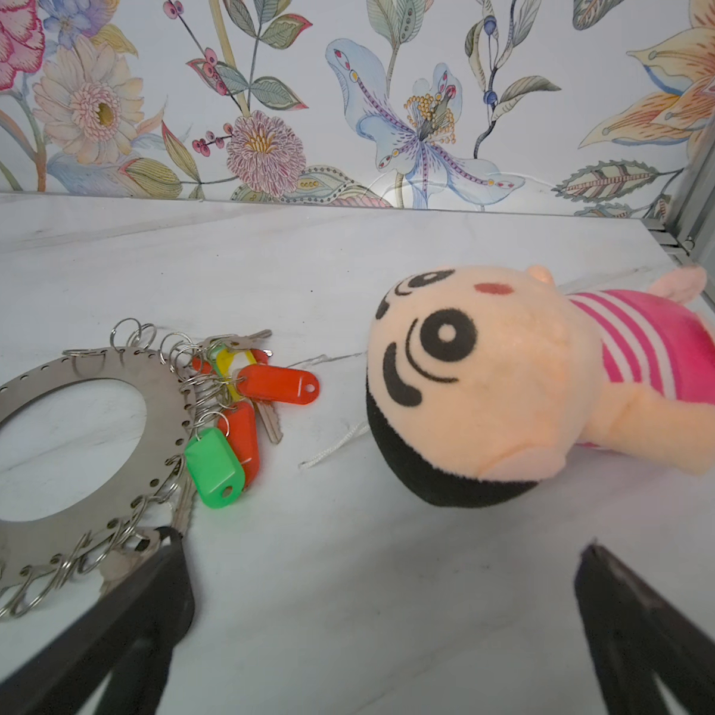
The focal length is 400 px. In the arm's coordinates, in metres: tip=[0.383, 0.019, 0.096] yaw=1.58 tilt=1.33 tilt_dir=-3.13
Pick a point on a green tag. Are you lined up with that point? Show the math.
Green tag: at (211, 463)
Spot straight below the gripper: (373, 669)
Gap right in the image ~ -0.082 m
Gap up in the image ~ 0.078 m
Image right, in the arm's axes = (cos(yaw), sin(yaw)) = (cos(1.58), sin(1.58)) = (-0.009, 1.000)
Image up, in the arm's axes = (-sin(yaw), cos(yaw)) = (-1.000, -0.009)
Move = gap right * image right + gap up * image up = -0.082 * (-0.009, 1.000) + 0.078 * (-1.000, -0.009) = (-0.077, -0.083) m
New position = tip + move = (0.383, 0.019) + (-0.077, -0.083) = (0.306, -0.064) m
Length of the move = sqrt((-0.077)**2 + (-0.083)**2) = 0.113 m
Lined up (within 0.02 m)? 0.113 >= 0.02, so no
